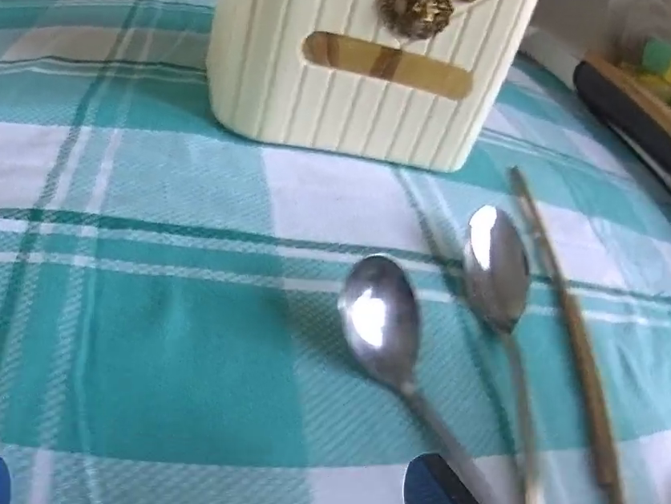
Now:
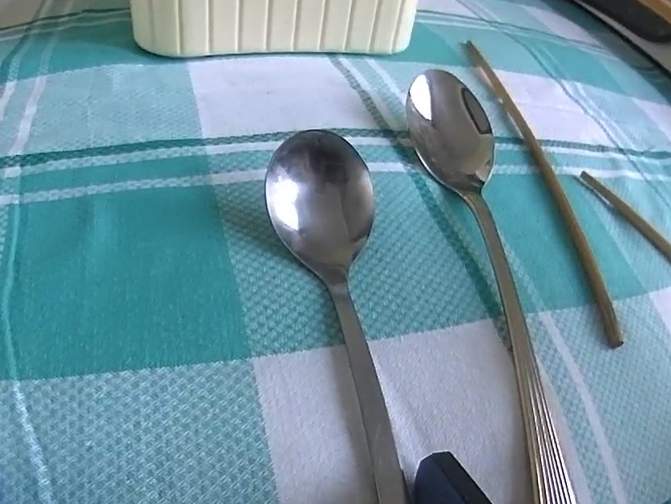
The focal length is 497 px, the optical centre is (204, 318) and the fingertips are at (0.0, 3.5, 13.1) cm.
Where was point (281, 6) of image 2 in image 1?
[361, 111]
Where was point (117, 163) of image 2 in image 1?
[194, 247]
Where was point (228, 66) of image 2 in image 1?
[298, 159]
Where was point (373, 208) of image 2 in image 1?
[422, 336]
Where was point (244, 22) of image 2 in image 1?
[323, 120]
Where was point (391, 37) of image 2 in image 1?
[451, 157]
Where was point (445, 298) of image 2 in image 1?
[472, 431]
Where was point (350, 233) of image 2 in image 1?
[407, 363]
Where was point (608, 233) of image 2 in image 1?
[613, 379]
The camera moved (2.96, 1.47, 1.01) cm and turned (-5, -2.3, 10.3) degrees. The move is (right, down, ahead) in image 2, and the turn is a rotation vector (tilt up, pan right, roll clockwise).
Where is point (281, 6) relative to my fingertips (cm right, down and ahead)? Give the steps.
Same point in image 1: (361, 111)
Lens distortion: significant, but it mostly cancels in the depth
With the camera's turn undone = (361, 111) rotated by (5, 2.3, -10.3) degrees = (345, 27)
Parallax in x = 345 - 281 = 64 px
Pixels from centre = 345 - 204 = 141 px
Depth = (focal length · move right - pixels from centre · move ahead) / parallax = (497 · 2.96 - 141 · 1.01) / 64 = (1471.12 - 142.41) / 64 = 1328.71 / 64 = 20.8 cm
Right of the camera ≈ 3.8 cm
Down from the camera ≈ -15.4 cm
From the fingertips = (right, down, depth) - fingertips = (3.8, -15.4, 20.8) - (0.0, 3.5, 13.1) = (3.8, -18.9, 7.7) cm
If I closed now, would that point be between the fingertips? no
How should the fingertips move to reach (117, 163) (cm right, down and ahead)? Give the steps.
Same point in image 1: (194, 247)
Lens distortion: small
With the camera's turn undone = (194, 247) rotated by (5, 2.3, -10.3) degrees = (197, 204)
Parallax in x = 197 - 117 = 80 px
Pixels from centre = 197 - 204 = -7 px
Depth = (focal length · move right - pixels from centre · move ahead) / parallax = (497 · 2.96 - (-7) · 1.01) / 80 = (1471.12 - (-7.07)) / 80 = 1478.19 / 80 = 18.5 cm
Right of the camera ≈ -3.4 cm
Down from the camera ≈ -6.1 cm
From the fingertips = (right, down, depth) - fingertips = (-3.4, -6.1, 18.5) - (0.0, 3.5, 13.1) = (-3.4, -9.6, 5.4) cm
If I closed now, would that point be between the fingertips? no
